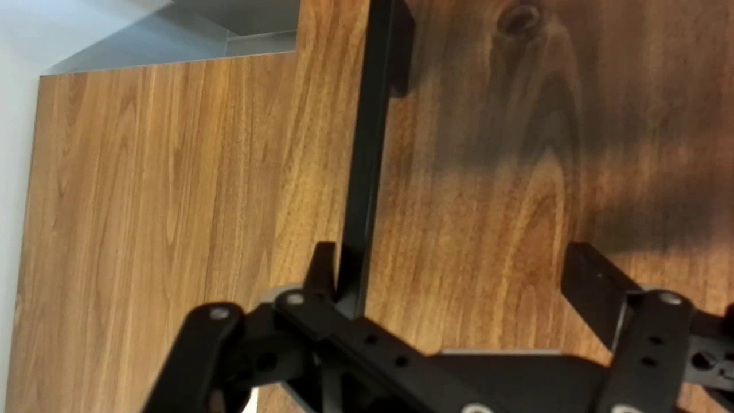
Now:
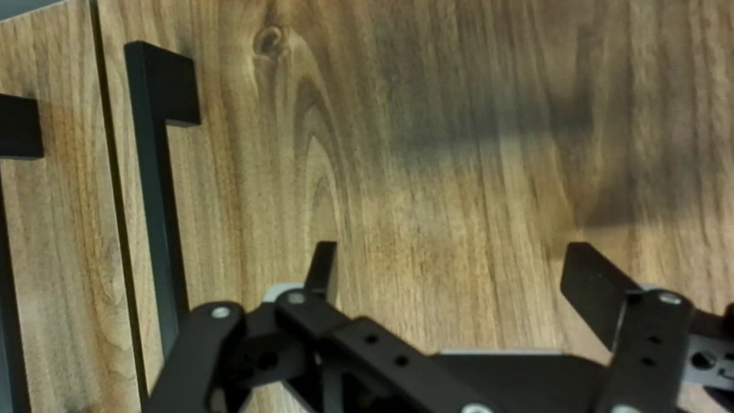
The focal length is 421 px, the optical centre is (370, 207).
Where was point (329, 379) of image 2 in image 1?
on the gripper
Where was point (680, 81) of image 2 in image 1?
out of view
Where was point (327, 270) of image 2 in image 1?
on the gripper
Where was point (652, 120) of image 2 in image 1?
out of view
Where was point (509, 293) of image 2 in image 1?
hidden
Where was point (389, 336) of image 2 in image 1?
on the gripper
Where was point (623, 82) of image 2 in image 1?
out of view
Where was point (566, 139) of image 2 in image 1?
out of view
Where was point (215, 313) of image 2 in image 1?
on the gripper
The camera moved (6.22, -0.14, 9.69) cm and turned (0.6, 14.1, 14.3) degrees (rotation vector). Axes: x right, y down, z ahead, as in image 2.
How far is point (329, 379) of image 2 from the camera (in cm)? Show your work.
In image 1: it moves with the camera, so can't triangulate
Depth by eye ≈ 9.6 cm
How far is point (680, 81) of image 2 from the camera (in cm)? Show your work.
In image 1: out of view, so can't triangulate
Depth by eye ≈ 15.8 cm
